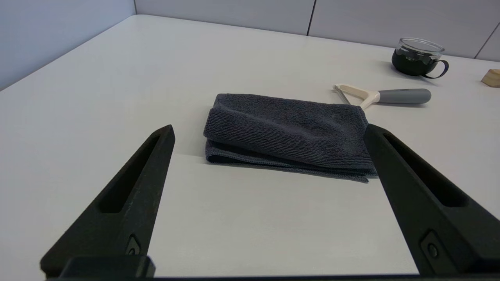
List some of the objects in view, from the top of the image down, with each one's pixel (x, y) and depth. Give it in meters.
glass cup: [411, 56], 0.443 m
gray handled peeler: [414, 96], 0.366 m
dark gray towel: [308, 137], 0.259 m

